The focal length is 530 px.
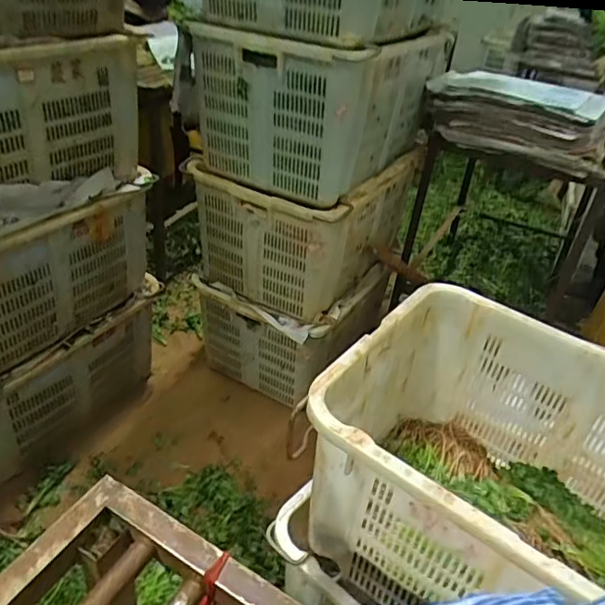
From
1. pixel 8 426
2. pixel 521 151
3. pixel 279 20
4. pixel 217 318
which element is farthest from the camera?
pixel 217 318

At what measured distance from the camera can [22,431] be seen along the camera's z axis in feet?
4.389

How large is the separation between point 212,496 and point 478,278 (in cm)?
151.6

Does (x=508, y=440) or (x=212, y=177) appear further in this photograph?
(x=212, y=177)

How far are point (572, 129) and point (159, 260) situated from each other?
1568mm

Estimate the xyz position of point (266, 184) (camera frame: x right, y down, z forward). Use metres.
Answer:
(-0.087, -0.289, 1.304)

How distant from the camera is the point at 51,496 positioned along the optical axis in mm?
1400

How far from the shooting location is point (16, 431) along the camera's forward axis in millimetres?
1316

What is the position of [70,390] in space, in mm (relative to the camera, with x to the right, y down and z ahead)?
(-627, 237, 1439)

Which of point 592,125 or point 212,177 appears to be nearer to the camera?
point 212,177

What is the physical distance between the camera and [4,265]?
1.114 meters

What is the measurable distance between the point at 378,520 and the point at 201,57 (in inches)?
41.70

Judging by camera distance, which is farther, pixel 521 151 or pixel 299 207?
pixel 521 151

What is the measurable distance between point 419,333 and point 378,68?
1.990 ft

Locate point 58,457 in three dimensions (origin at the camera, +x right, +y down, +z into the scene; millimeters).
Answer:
(-683, 436, 1496)

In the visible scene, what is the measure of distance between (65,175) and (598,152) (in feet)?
4.663

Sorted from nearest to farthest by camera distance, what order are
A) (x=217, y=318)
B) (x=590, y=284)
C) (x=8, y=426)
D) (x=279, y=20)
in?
(x=279, y=20) → (x=8, y=426) → (x=217, y=318) → (x=590, y=284)

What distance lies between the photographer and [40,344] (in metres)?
1.301

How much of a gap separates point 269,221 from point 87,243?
444 millimetres

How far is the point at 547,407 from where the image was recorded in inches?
40.30

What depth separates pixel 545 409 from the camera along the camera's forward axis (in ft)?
3.369

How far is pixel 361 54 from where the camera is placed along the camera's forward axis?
1.050 metres

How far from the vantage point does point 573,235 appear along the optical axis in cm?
219.4
